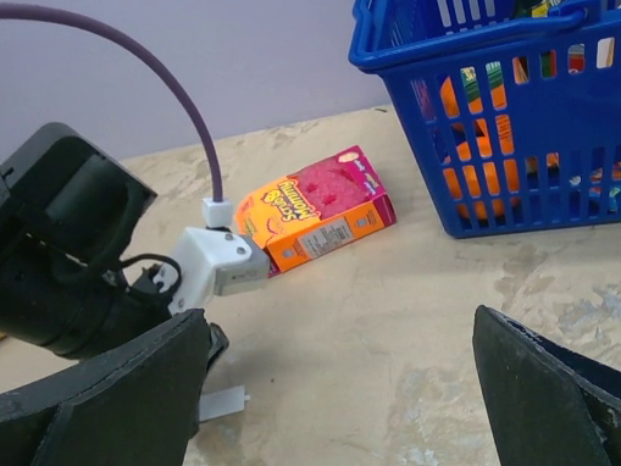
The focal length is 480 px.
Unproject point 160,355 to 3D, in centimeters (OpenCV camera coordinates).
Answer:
(-3.5, 2.8, 11.2)

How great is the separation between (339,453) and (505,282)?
0.20 metres

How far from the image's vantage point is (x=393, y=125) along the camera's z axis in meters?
0.62

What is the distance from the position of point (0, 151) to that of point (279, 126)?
1.740 feet

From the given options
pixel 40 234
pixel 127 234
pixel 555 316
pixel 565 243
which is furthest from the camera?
pixel 565 243

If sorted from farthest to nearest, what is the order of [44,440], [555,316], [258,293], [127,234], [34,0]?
[34,0] → [258,293] → [555,316] → [127,234] → [44,440]

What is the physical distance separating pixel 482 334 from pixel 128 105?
0.74 m

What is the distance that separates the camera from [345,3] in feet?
1.92

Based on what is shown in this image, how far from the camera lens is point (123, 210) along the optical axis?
286mm

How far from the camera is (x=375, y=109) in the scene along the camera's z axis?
668mm

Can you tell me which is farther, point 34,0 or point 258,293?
point 34,0

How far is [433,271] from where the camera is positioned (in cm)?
43.4

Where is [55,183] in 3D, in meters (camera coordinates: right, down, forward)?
(-0.136, -0.026, 0.267)

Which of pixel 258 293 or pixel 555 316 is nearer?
pixel 555 316

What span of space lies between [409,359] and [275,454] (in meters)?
0.13

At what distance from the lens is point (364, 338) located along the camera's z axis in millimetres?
412

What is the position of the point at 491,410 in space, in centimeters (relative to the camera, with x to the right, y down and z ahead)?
(4.9, 4.8, 12.5)

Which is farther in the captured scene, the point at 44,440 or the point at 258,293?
the point at 258,293

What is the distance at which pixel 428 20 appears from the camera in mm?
516

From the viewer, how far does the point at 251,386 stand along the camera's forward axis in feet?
1.38

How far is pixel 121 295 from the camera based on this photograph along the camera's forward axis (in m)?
0.32

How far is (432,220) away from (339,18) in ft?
0.95

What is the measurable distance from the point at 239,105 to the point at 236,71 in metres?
0.05
